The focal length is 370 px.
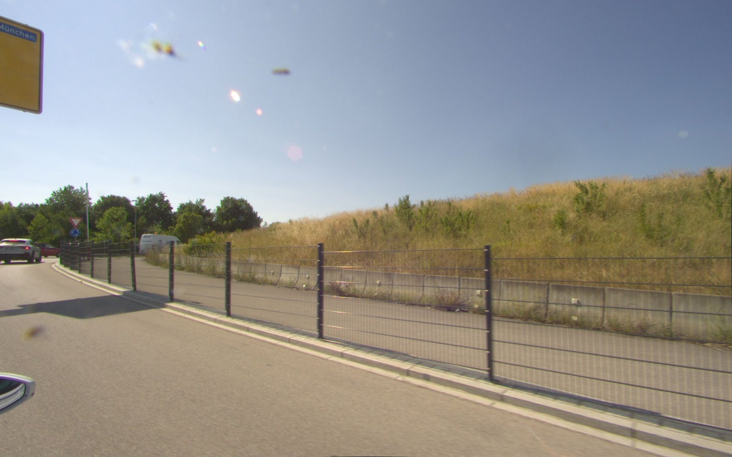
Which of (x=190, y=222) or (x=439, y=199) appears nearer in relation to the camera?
(x=439, y=199)

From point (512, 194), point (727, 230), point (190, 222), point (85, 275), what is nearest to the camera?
point (727, 230)

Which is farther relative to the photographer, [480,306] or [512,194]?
[512,194]

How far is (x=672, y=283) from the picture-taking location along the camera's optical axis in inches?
378

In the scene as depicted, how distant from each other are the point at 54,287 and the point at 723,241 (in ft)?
64.4

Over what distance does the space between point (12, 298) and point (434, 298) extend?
409 inches

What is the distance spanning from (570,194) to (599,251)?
27.9 feet

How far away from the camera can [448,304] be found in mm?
8855

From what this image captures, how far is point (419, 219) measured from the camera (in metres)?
18.6

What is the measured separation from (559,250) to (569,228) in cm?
143

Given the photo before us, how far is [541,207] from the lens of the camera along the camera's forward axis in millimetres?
17187

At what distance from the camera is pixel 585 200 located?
15.2 m

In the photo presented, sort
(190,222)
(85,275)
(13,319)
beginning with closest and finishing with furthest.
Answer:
(13,319), (85,275), (190,222)

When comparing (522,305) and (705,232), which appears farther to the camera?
(705,232)

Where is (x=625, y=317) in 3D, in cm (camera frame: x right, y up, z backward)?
(471, -144, -682)

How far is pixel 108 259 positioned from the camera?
1214 cm

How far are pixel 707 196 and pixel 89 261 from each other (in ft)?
75.9

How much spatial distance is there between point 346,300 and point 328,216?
1727 cm

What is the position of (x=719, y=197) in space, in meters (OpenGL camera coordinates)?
(12.34, 1.29, -13.06)

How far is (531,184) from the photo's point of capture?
895 inches

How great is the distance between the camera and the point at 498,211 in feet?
59.6

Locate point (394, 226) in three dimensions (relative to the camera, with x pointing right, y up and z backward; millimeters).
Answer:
(1451, 482, -19512)

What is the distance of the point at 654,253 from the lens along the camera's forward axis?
1111 centimetres
